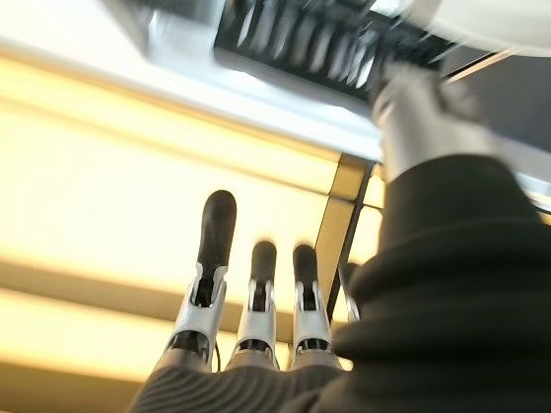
**need distance the spot at [330, 205] to the spot at [106, 394]
In cm, please. Answer in JSON.**
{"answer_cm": 43.5}

**What's the depth of the spot at [295, 209] in this frame (cm)? Answer in JSON.**
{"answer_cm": 44.1}

**Along the viewing direction, how far away is the spot at [106, 394] (cm)? Answer in JSON.**
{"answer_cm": 45.3}

**How far off is the spot at [425, 33] from whoever took this picture (cm)? Answer in JSON.**
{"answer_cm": 25.4}

**the depth at the spot at [293, 202] (cm)? Answer in JSON.**
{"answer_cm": 44.0}

